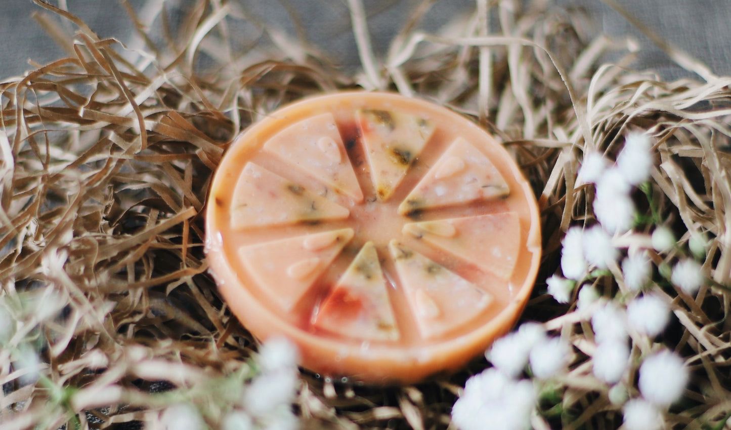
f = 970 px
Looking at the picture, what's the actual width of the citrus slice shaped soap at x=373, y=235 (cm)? 7.2 cm.
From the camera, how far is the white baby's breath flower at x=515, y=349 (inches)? 7.7 in.
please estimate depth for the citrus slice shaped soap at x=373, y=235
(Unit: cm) 21.1 cm.
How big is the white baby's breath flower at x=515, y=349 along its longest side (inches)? 0.5 in.
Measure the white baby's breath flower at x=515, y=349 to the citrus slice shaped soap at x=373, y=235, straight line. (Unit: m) 0.040 m.
